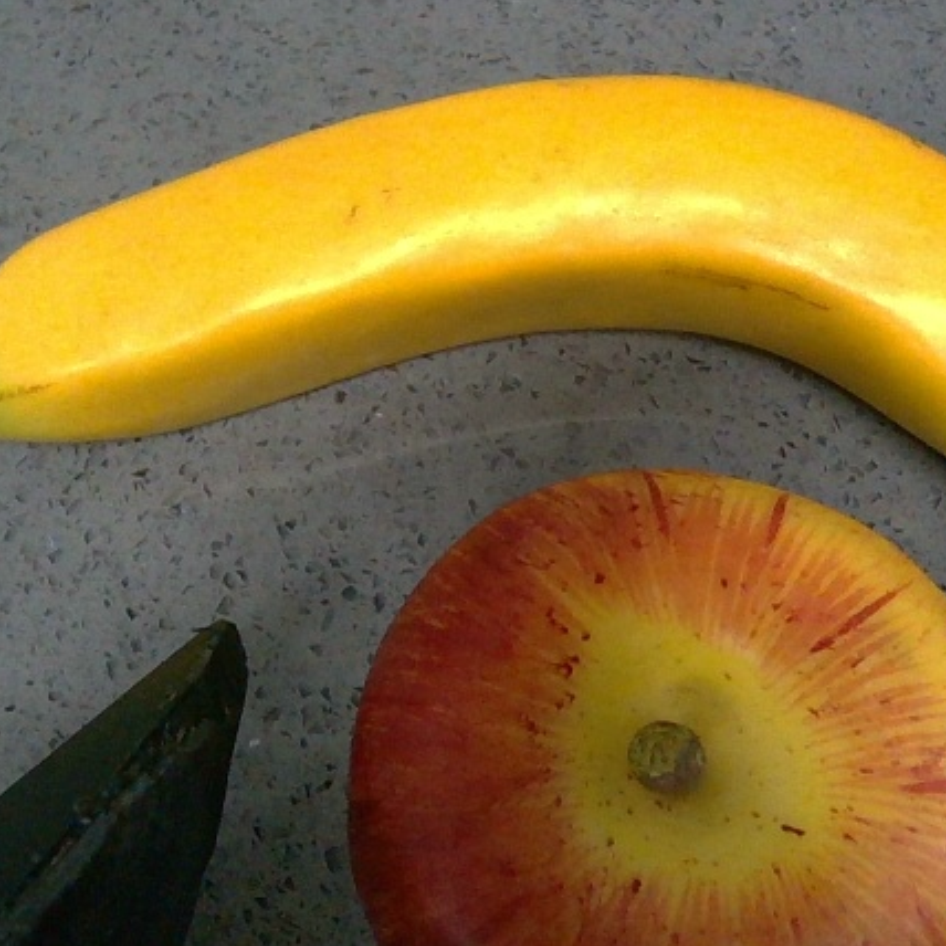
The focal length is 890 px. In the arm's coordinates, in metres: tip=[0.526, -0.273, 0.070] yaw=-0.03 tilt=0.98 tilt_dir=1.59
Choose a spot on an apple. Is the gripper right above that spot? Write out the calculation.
Apple: pixel (679, 723)
Where the gripper would land: (595, 636)
Error right in the picture ≈ 0.006 m
Error up in the picture ≈ -0.014 m
Picture right, in the arm's axes = (cos(yaw), sin(yaw)) = (cos(-0.03), sin(-0.03)) = (1.000, -0.030)
Picture up, in the arm's axes = (-sin(yaw), cos(yaw)) = (0.030, 1.000)
Move = error right × picture right + error up × picture up = 0.006 × (1.000, -0.030) + (-0.014) × (0.030, 1.000) = (0.006, -0.014) m
Goal = tip + move = (0.526, -0.273) + (0.006, -0.014) = (0.532, -0.287) m
Distance to move = √(0.006² + (-0.014)²) = 0.015 m
Lined up (within 0.02 m)? 0.015 < 0.02, so yes
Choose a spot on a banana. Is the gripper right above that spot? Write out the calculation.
Banana: pixel (772, 222)
Where the gripper would land: (595, 636)
Error right in the picture ≈ 0.027 m
Error up in the picture ≈ 0.061 m
Picture right, in the arm's axes = (cos(yaw), sin(yaw)) = (cos(-0.03), sin(-0.03)) = (1.000, -0.030)
Picture up, in the arm's axes = (-sin(yaw), cos(yaw)) = (0.030, 1.000)
Move = error right × picture right + error up × picture up = 0.027 × (1.000, -0.030) + 0.061 × (0.030, 1.000) = (0.029, 0.060) m
Goal = tip + move = (0.526, -0.273) + (0.029, 0.060) = (0.555, -0.213) m
Distance to move = √(0.029² + 0.060²) = 0.067 m
Lined up (within 0.02 m)? 0.067 ≥ 0.02, so no
